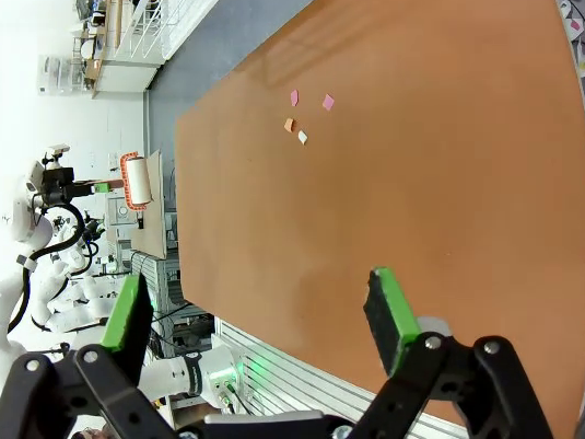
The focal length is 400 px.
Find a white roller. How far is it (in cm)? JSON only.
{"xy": [139, 182], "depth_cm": 86.6}
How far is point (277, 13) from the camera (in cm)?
218.3
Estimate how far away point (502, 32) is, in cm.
32.4
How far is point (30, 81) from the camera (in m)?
3.449
